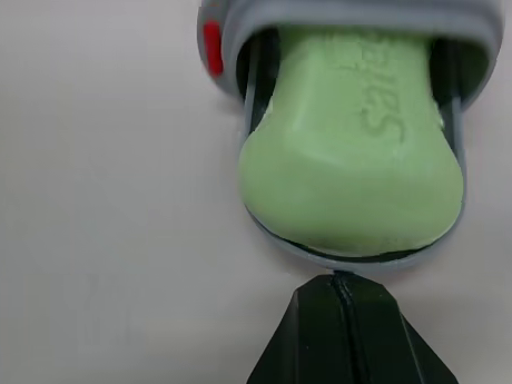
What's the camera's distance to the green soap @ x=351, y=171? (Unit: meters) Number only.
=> 0.081
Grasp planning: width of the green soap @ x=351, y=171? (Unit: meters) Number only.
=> 0.042
